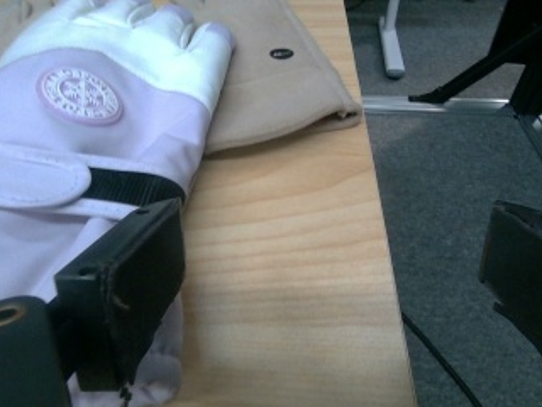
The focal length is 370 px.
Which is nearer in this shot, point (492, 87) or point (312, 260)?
point (312, 260)

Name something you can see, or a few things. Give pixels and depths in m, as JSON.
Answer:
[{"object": "lilac glove", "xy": [65, 128], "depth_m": 0.141}, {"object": "tan glove", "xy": [276, 77], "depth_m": 0.210}, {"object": "grey carpet", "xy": [480, 170], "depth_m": 1.057}]

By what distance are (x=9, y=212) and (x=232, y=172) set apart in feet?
0.28

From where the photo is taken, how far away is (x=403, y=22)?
1.73 meters

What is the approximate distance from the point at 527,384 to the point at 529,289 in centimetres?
82.6

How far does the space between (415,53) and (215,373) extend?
5.549 feet

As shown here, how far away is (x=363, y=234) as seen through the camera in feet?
0.48

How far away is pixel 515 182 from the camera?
1019mm

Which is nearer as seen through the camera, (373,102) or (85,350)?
(85,350)

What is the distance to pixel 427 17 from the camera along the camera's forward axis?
1.76 metres

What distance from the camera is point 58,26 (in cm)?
18.5

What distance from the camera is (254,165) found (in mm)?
177

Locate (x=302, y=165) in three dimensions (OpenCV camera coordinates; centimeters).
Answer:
(1.5, -1.8, 17.6)

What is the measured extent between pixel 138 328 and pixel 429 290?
0.86 metres

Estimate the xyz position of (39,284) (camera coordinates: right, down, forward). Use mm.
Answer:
(-60, 21, 100)

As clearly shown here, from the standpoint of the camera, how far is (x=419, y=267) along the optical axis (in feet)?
2.84

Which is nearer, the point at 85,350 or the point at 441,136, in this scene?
the point at 85,350

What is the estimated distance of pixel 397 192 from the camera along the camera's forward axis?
1024 millimetres
